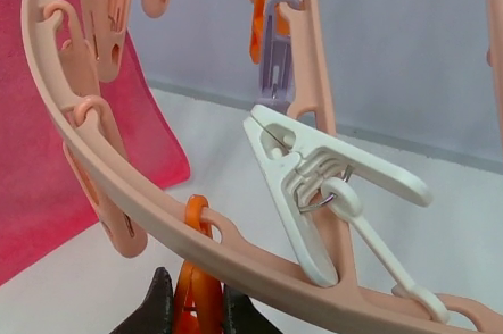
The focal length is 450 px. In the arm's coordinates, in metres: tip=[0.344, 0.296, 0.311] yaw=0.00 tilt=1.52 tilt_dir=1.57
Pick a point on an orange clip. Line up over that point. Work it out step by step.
Orange clip: at (199, 292)
Spot straight below the gripper: (201, 283)
Gap right in the picture ≈ 0.002 m
Gap up in the picture ≈ -0.016 m
Picture right, in the arm's axes = (cos(yaw), sin(yaw)) = (cos(0.00), sin(0.00)) = (1.000, 0.000)
Picture up, in the arm's axes = (-sin(yaw), cos(yaw)) = (0.000, 1.000)
Move = gap right × picture right + gap up × picture up = 0.002 × (1.000, 0.000) + (-0.016) × (0.000, 1.000) = (0.002, -0.016) m
Target = tip + move = (0.344, 0.296) + (0.002, -0.016) = (0.346, 0.280) m
Distance to move = √(0.002² + (-0.016)²) = 0.016 m
Lined up before the move (within 0.02 m)? 0.016 < 0.02, so yes
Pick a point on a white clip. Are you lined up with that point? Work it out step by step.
White clip: at (297, 157)
Spot straight below the gripper: (201, 283)
Gap right in the picture ≈ 0.029 m
Gap up in the picture ≈ 0.005 m
Picture right, in the arm's axes = (cos(yaw), sin(yaw)) = (cos(0.00), sin(0.00)) = (1.000, 0.000)
Picture up, in the arm's axes = (-sin(yaw), cos(yaw)) = (0.000, 1.000)
Move = gap right × picture right + gap up × picture up = 0.029 × (1.000, 0.000) + 0.005 × (0.000, 1.000) = (0.029, 0.005) m
Target = tip + move = (0.344, 0.296) + (0.029, 0.005) = (0.373, 0.301) m
Distance to move = √(0.029² + 0.005²) = 0.029 m
Lined up (within 0.02 m)? 0.029 ≥ 0.02, so no
